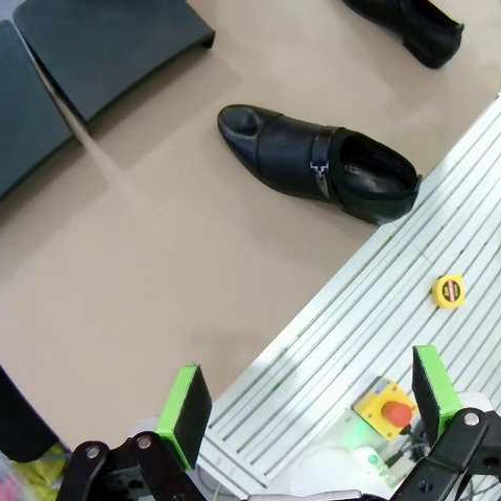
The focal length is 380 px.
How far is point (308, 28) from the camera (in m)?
0.551
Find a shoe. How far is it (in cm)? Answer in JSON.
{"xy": [336, 166], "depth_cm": 42.4}
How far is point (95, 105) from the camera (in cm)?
40.0
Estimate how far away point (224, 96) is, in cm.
50.3
